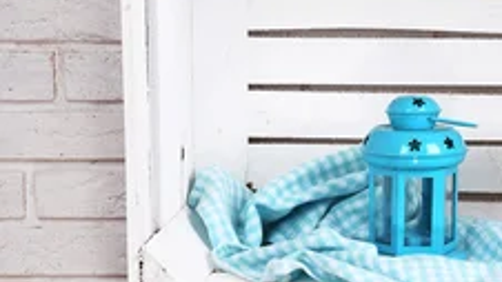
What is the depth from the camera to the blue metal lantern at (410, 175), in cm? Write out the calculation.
Edge pixels: (418, 95), (398, 256)
Real span across the line of sight: about 18.9 cm
Apparent span = sqrt((418 - 398)^2 + (256 - 95)^2) = 162 px
Focal length: about 1490 px
Distance = focal length * real span / apparent span = 1490 * 18.9 / 162 = 173.8 cm
